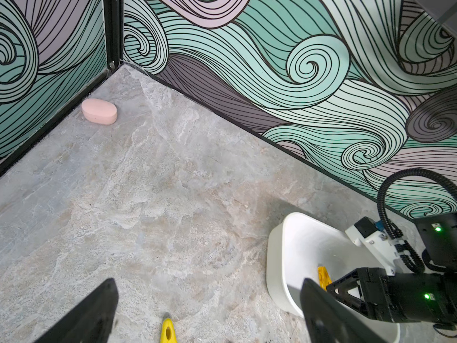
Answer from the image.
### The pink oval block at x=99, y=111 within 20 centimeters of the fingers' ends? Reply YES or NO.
NO

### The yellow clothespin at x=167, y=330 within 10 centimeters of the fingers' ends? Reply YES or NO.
NO

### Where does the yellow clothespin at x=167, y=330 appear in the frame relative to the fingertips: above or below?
below

